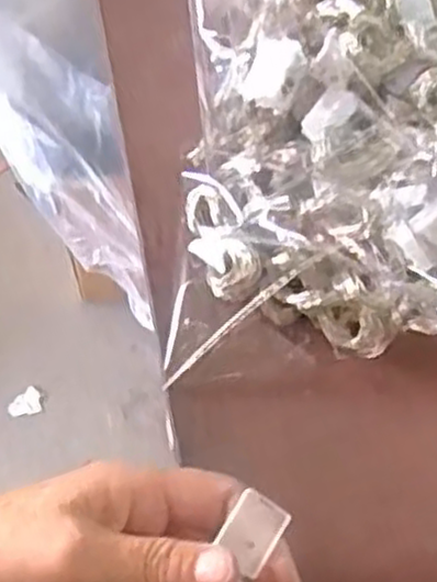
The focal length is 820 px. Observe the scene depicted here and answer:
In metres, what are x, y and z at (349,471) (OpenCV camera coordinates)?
(0.060, 0.083, 0.372)

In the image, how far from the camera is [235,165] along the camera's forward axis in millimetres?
406

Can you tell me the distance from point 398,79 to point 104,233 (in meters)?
0.550

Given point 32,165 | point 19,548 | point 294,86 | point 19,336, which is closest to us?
point 19,548

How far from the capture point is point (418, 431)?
0.382 metres

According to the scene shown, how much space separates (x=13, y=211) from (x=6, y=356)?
0.212 meters

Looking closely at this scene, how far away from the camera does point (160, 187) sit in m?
0.420

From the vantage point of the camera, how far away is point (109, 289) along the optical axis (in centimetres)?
112.7

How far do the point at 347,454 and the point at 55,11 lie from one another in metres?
0.791

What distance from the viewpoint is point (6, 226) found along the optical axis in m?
1.197

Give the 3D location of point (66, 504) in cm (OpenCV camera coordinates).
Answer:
(-5.3, 7.5, 27.8)

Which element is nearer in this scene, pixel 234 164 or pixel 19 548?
pixel 19 548

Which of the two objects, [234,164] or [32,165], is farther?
[32,165]

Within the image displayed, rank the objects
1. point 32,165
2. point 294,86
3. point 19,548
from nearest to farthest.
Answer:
point 19,548 < point 294,86 < point 32,165

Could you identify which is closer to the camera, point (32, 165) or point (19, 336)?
point (32, 165)

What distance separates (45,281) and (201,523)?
3.049 ft

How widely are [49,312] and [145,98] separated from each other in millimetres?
784

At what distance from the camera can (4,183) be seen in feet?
3.860

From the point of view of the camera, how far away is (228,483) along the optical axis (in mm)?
305

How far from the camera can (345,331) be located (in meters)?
0.385

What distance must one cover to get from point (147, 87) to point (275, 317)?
143 mm

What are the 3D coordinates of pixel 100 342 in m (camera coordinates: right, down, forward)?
(-0.171, 0.075, 1.167)

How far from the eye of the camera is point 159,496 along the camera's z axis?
296mm
